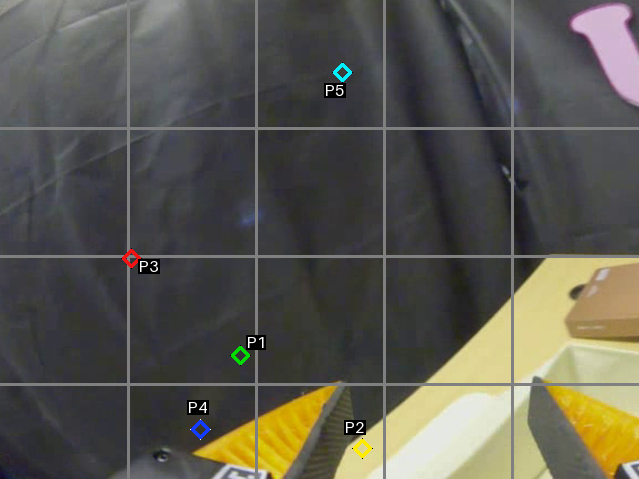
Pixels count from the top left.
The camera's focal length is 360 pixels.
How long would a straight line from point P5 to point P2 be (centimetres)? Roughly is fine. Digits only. 83
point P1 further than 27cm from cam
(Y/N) Y
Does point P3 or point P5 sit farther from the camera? point P5
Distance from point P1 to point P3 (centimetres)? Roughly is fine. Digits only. 27
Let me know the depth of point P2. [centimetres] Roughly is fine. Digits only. 51
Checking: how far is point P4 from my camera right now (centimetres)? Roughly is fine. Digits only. 58
